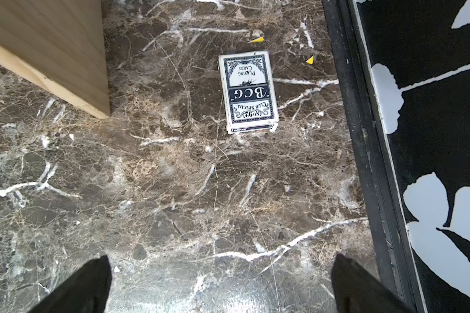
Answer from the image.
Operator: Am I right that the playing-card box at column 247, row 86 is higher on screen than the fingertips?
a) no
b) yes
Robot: b
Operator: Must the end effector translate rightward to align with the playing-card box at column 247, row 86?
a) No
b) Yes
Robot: b
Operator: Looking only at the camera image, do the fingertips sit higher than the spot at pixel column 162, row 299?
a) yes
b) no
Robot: a
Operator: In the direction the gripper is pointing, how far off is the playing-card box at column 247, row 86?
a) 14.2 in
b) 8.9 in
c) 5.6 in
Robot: b
